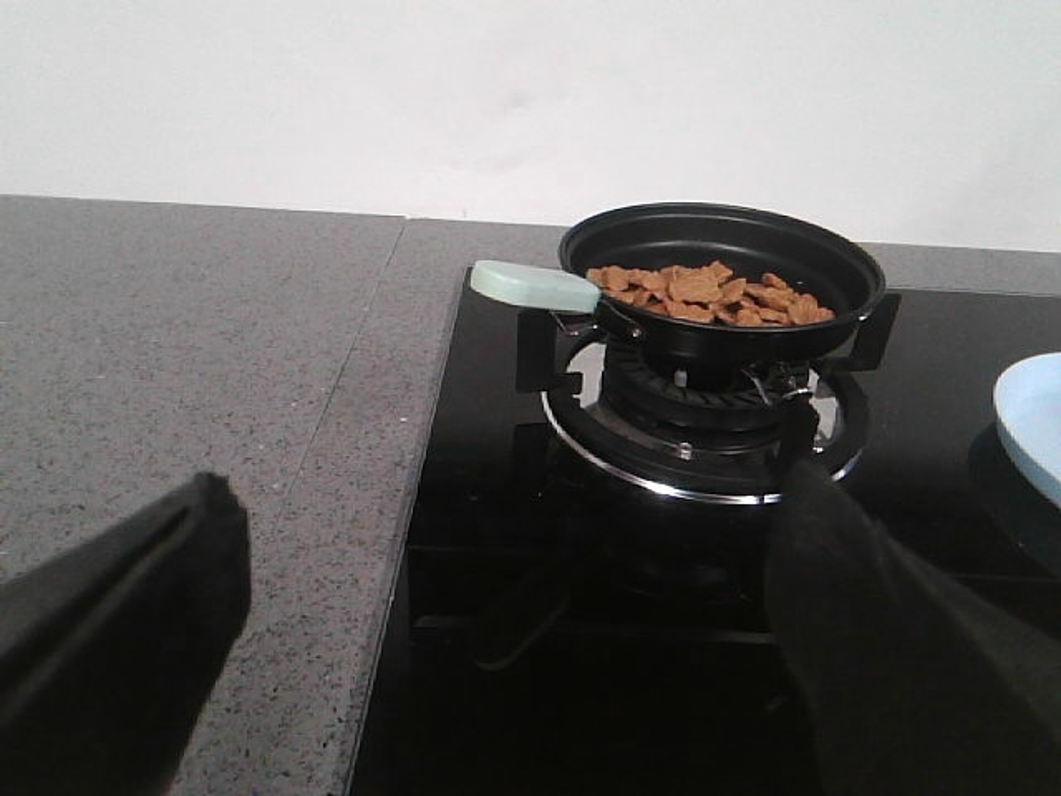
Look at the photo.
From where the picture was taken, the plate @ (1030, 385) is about 18in away.
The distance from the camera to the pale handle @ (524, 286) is 13in.
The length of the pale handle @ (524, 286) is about 2in.
